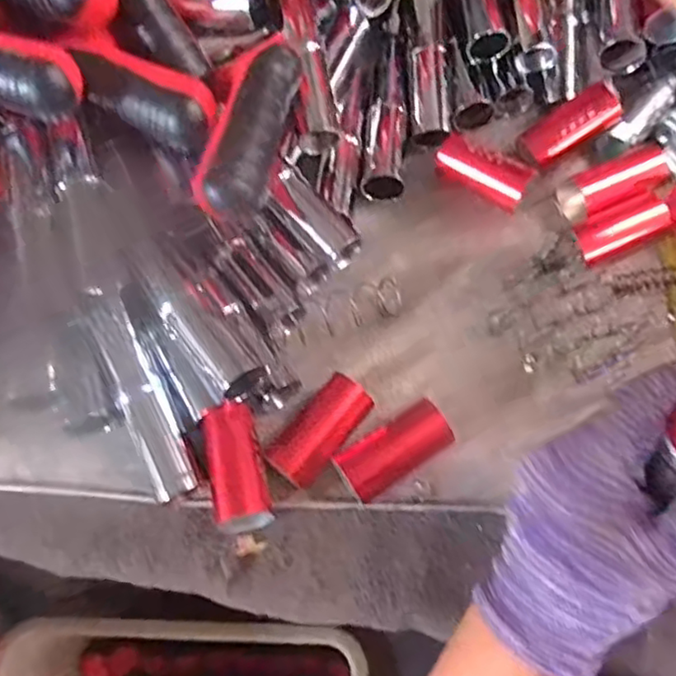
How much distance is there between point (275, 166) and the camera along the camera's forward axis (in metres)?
0.383

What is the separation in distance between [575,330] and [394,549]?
165 millimetres

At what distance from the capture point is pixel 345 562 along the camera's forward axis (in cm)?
33.3

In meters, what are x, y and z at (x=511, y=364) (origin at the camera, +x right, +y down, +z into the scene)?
(0.102, 0.016, 0.374)

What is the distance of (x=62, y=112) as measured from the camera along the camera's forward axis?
1.174ft

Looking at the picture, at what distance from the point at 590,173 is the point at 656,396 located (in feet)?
0.842

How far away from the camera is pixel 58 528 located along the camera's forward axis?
0.350 metres

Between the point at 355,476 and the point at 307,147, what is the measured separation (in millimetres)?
205

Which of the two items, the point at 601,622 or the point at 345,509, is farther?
the point at 345,509

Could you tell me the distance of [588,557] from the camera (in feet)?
0.789

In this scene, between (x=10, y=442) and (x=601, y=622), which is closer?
(x=601, y=622)

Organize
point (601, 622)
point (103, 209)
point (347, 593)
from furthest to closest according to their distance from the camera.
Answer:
point (103, 209) > point (347, 593) > point (601, 622)

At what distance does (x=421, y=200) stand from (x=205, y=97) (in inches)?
5.95

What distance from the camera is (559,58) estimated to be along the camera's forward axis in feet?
1.444

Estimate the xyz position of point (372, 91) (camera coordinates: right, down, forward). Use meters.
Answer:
(0.024, -0.176, 0.454)

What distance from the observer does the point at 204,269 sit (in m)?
0.390

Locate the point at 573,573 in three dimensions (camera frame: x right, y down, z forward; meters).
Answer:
(0.091, 0.091, 0.246)

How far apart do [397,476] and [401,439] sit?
0.061 feet

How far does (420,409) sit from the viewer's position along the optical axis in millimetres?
335

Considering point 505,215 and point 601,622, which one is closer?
point 601,622

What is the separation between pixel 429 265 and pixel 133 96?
7.98 inches

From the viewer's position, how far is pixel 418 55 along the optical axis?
0.440 meters

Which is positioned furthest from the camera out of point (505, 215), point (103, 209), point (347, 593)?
point (505, 215)
